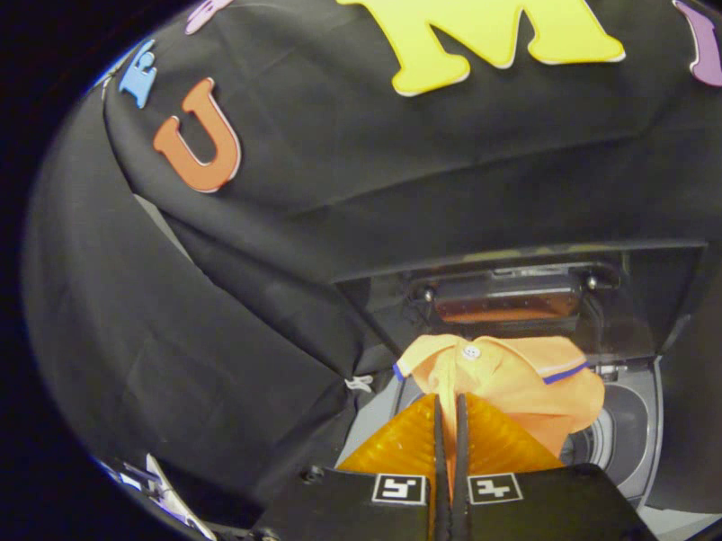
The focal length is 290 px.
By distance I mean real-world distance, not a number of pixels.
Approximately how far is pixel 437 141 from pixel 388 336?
1.157 feet

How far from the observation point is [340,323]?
100.3cm

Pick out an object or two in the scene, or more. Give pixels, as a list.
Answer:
- round grey drum (612, 439)
- orange shirt (513, 376)

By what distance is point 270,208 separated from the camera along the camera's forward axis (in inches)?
25.82

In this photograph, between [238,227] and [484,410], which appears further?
[238,227]

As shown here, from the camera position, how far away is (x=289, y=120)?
46.9cm

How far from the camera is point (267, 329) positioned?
93.1 cm

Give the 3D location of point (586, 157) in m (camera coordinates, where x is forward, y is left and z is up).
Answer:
(0.335, -0.351, 0.228)

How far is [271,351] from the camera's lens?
3.137 ft

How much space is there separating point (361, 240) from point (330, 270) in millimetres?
161

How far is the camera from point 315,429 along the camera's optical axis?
110.7cm

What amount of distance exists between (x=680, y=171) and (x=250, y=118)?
0.856 meters

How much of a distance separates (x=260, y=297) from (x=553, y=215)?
2.797ft

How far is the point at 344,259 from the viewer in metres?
0.713

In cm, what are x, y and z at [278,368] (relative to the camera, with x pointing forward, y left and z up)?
(98.1, 32.9, -39.6)

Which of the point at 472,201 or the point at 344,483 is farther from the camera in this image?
the point at 472,201

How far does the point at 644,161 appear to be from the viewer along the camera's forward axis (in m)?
0.282
